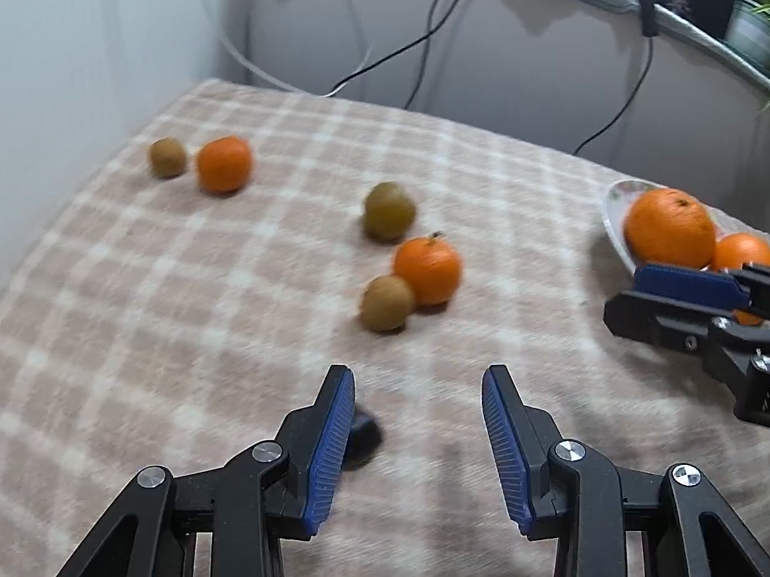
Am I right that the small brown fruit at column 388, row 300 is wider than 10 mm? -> yes
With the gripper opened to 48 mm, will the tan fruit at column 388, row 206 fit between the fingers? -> yes
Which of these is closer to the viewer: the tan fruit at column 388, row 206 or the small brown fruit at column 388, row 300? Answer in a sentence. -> Of the two, the tan fruit at column 388, row 206 and the small brown fruit at column 388, row 300, the one nearest the camera is the small brown fruit.
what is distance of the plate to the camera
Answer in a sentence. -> The z-distance from the camera to the plate is 286 mm.
